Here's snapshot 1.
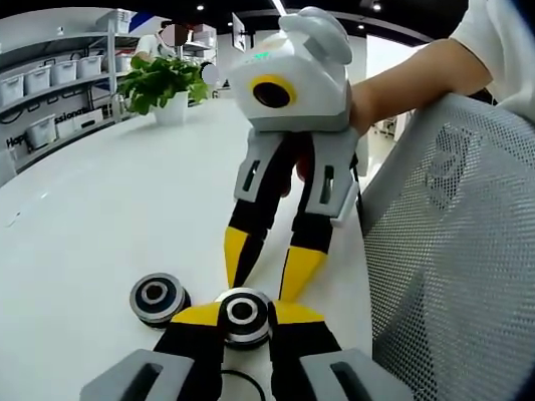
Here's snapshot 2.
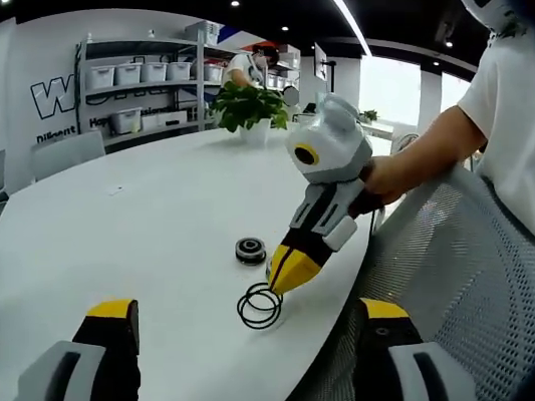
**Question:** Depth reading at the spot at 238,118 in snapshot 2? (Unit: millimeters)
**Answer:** ~891 millimeters

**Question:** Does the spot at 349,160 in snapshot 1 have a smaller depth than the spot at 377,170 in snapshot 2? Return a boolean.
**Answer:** true

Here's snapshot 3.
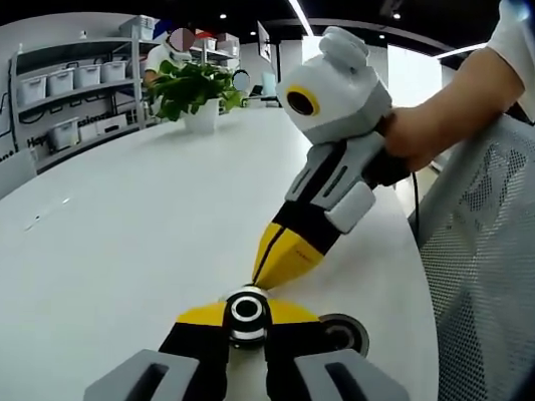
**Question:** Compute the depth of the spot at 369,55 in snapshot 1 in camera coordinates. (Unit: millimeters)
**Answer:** ~4165 millimeters

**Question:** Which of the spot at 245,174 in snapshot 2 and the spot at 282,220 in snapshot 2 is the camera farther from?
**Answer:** the spot at 245,174 in snapshot 2

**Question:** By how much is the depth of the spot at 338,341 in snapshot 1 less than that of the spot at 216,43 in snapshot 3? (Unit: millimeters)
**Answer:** 3225 millimeters

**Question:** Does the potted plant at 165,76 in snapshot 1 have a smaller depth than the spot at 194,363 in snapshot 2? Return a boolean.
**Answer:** false

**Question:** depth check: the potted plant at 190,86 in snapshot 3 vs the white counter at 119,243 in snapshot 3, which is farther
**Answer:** the potted plant

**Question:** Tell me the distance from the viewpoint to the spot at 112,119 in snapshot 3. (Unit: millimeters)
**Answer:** ~1829 millimeters

